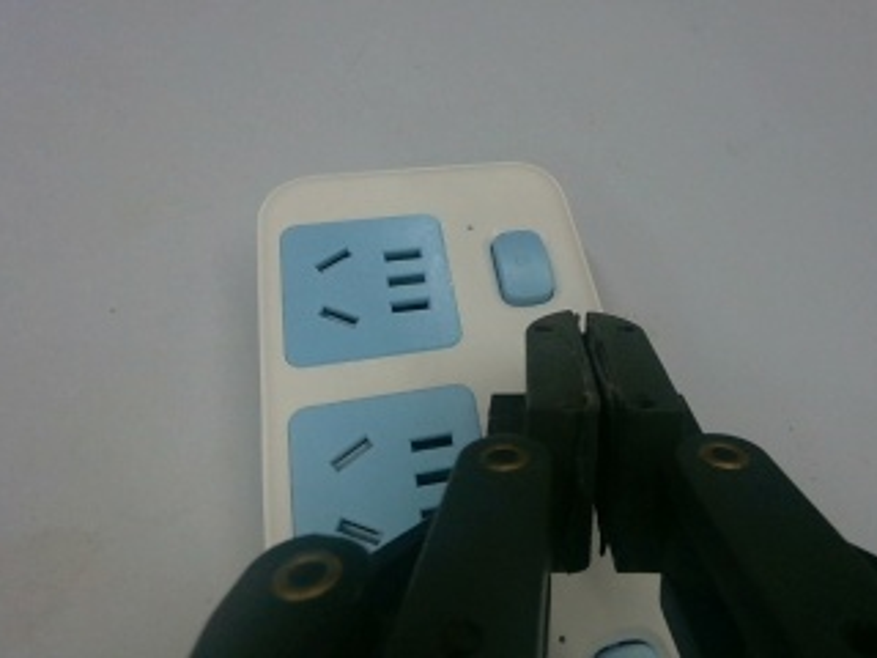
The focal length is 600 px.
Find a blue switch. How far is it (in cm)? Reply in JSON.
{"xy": [522, 267], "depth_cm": 12.7}
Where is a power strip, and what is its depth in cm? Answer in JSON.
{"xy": [417, 259], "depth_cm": 12.7}
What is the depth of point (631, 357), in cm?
8.5
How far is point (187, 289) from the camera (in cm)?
14.7
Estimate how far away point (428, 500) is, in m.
0.103
